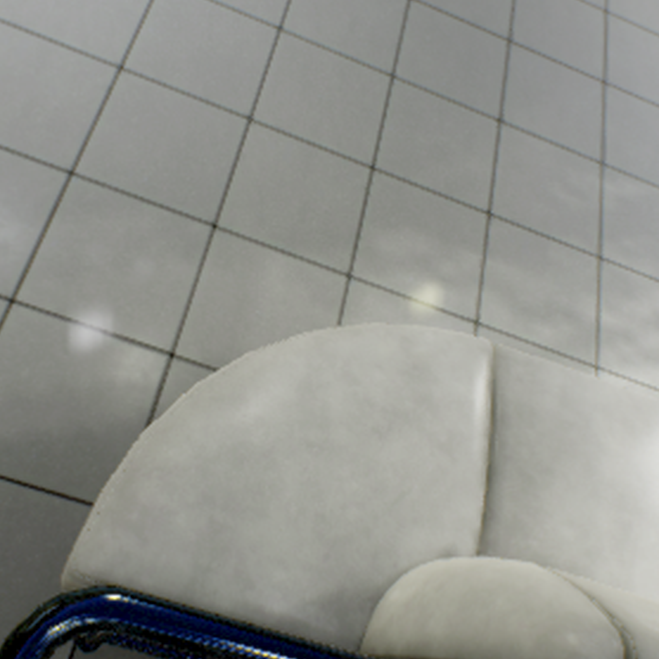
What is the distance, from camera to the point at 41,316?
7.29ft

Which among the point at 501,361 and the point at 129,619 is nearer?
the point at 129,619

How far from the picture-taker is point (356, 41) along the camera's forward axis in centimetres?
315

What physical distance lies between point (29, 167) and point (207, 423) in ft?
4.19

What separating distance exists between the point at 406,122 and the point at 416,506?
1.83 m

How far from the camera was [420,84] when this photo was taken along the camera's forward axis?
10.4 feet

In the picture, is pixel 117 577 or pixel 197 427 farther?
pixel 197 427

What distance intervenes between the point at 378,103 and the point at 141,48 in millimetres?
950

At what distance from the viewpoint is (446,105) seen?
3182 millimetres

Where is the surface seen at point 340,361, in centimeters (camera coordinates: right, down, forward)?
(2, 7, 180)

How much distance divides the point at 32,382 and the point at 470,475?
1.24 metres

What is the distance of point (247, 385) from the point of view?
5.59ft

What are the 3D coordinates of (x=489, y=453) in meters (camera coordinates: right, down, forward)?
(0.38, 0.30, 1.88)

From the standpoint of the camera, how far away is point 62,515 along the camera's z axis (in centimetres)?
203

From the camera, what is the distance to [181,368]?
2.31 metres

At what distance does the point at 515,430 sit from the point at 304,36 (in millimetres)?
1928

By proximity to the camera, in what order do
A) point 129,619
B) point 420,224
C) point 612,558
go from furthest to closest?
point 420,224, point 612,558, point 129,619

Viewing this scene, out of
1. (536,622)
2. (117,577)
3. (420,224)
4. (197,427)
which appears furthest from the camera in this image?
(420,224)

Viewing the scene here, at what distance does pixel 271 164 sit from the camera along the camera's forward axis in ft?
9.00

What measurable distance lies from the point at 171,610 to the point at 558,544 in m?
1.03

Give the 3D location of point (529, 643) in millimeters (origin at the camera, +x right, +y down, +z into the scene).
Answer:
(316, 501, 1249)

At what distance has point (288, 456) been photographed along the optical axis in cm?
164
